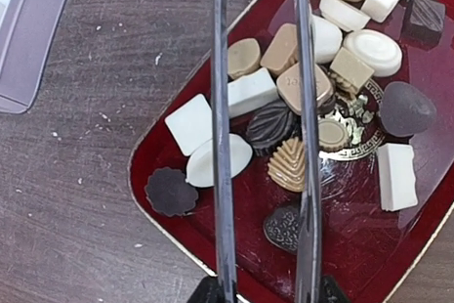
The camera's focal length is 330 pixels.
**I need the width of the chocolate at (273,123). Give it in millimeters.**
~29 millimeters.

**Give an estimate of the distance between the dark red tray at (371,245) and the chocolate at (273,123). Give it in millimeters.**
~91 millimeters.

**In this picture, how far from the camera is the chocolate at (273,123)? Give it in millimeters.**
~183 millimeters.

